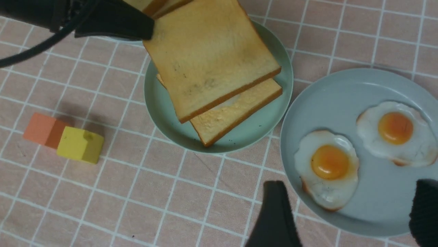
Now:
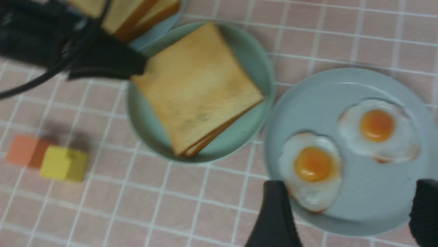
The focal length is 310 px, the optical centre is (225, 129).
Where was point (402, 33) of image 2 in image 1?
[421, 36]
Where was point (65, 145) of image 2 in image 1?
[81, 128]
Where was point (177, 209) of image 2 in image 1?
[191, 198]
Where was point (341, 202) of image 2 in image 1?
[355, 201]
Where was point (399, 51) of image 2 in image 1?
[421, 56]
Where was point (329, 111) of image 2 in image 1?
[347, 110]
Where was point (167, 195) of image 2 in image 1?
[181, 182]
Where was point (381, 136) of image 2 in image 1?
[399, 139]
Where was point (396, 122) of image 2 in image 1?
[414, 126]
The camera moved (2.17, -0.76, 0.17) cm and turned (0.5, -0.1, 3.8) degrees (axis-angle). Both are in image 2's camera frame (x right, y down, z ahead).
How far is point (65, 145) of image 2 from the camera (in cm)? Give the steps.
In image 1: (81, 128)
Lens distortion: small
Corrected for the turn = (81, 128) rotated by (-0.5, 0.1, -3.8) degrees = (82, 140)
Shift in x = 82 - 65 = 17 px
Pixels from centre = 82 - 225 = -143 px
Depth = (focal length · move right - pixels from centre · move ahead) / shift = (310 · 2.17 - (-143) · 0.17) / 17 = (672.7 - (-24.31)) / 17 = 697.01 / 17 = 41.0 cm
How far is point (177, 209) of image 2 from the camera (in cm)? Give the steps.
In image 1: (191, 198)
Lens distortion: small
Corrected for the turn = (191, 198) rotated by (-0.5, 0.1, -3.8) degrees = (196, 203)
Shift in x = 196 - 177 = 19 px
Pixels from centre = 196 - 225 = -29 px
Depth = (focal length · move right - pixels from centre · move ahead) / shift = (310 · 2.17 - (-29) · 0.17) / 19 = (672.7 - (-4.93)) / 19 = 677.63 / 19 = 35.7 cm
